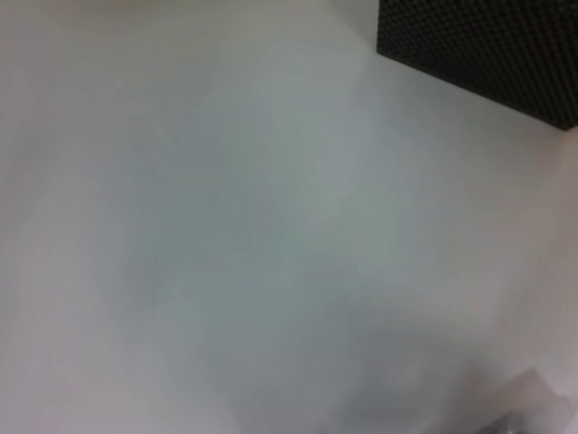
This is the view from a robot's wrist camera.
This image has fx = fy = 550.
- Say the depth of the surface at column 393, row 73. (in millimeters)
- 195 mm
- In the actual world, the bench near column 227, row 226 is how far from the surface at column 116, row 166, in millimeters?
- 49 mm
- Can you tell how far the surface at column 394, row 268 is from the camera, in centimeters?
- 19.2 cm
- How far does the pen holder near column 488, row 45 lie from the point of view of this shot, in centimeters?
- 15.6 cm
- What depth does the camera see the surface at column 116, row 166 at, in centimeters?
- 20.9 cm
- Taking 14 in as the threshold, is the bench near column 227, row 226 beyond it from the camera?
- no
